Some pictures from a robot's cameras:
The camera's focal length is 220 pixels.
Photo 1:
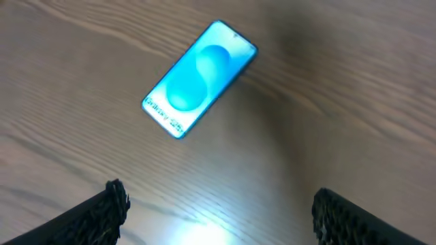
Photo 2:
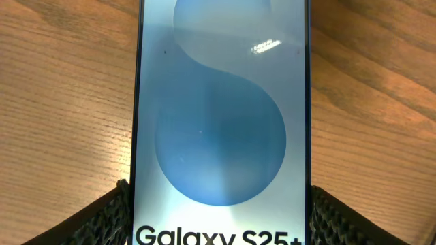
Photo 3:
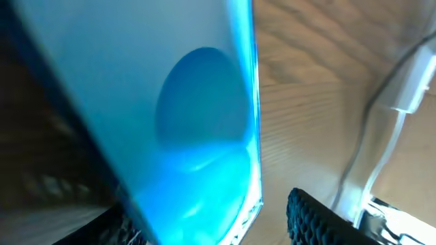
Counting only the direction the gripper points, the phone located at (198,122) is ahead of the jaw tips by 9 millimetres.
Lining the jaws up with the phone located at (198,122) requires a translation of 8 millimetres to the left and 33 millimetres up.
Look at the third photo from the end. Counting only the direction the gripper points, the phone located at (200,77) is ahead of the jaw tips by 217 millimetres.
